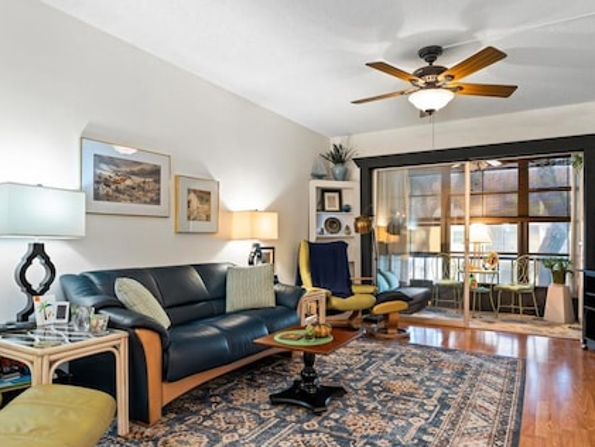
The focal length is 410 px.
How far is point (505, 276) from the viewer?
645 centimetres

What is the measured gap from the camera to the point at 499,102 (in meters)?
4.55

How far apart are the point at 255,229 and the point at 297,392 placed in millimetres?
1951

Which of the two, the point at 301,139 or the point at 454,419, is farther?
the point at 301,139

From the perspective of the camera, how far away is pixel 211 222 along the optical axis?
422cm

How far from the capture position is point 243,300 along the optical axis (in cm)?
380

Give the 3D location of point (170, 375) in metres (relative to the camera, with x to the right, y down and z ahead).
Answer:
(-0.77, 0.93, 2.55)

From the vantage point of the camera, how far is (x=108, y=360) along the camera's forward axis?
2562mm

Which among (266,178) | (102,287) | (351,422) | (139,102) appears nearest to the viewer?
(351,422)

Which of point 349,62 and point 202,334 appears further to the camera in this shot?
point 349,62

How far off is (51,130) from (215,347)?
1.87 metres

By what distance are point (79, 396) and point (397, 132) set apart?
4977 millimetres

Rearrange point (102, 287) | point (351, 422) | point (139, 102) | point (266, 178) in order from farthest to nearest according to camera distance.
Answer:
point (266, 178)
point (139, 102)
point (102, 287)
point (351, 422)

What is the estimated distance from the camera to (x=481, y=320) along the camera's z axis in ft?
18.6

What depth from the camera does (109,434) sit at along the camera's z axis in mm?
2408

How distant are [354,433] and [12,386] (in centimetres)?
190

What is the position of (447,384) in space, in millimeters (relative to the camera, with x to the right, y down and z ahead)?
(1168, 1247, 3090)

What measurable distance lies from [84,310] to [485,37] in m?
3.36

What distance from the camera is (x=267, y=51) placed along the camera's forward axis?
346cm

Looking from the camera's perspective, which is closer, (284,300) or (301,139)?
(284,300)

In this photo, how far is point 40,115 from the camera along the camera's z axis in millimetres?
2902

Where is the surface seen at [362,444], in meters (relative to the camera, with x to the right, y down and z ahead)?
(0.36, 1.21, 2.20)

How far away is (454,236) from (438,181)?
0.82 meters
